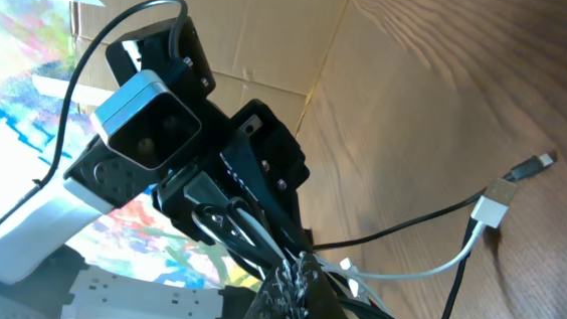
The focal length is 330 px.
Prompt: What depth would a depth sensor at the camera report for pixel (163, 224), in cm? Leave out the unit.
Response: 116.0

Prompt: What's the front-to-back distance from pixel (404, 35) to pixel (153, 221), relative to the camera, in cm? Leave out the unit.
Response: 69.3

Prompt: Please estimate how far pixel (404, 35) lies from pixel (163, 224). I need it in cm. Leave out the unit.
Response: 100.8

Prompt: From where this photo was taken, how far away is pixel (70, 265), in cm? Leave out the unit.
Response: 42.6

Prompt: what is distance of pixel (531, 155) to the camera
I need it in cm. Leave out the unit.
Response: 23.6

